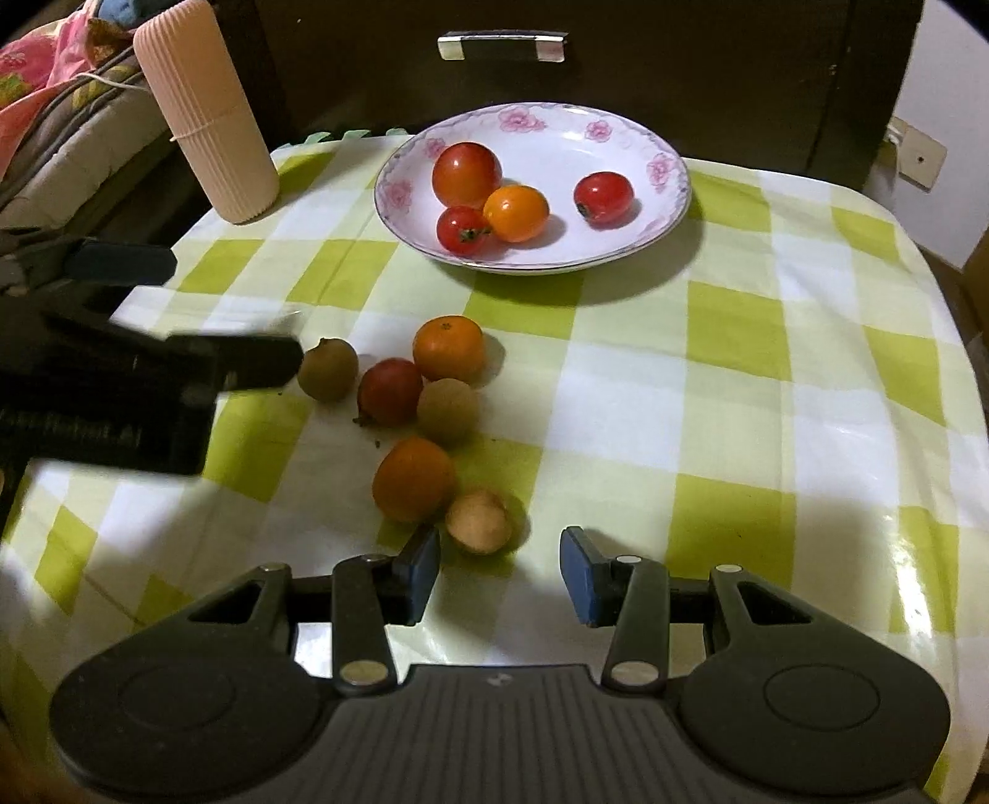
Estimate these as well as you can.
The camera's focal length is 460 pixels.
Which is closer to where the photo was taken from, the orange fruit near 413,478 or the brownish fruit near 329,370? Return JSON.
Answer:
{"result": "orange fruit"}
From this photo, how wide is the pale peach-coloured fruit near 478,521? (in mm) Return JSON.
Answer:
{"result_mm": 24}
gripper aperture needed for the orange fruit near 413,478? (in mm) Return JSON.
Answer:
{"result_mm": 31}
Find the distance between the pale peach-coloured fruit near 478,521 and the camera. (in mm) Return JSON.
Answer:
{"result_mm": 163}
Based on this photo, what's the distance between the pale peach-coloured fruit near 478,521 and the brownish fruit near 329,370? (in mm) Return JSON.
Answer:
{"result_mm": 99}
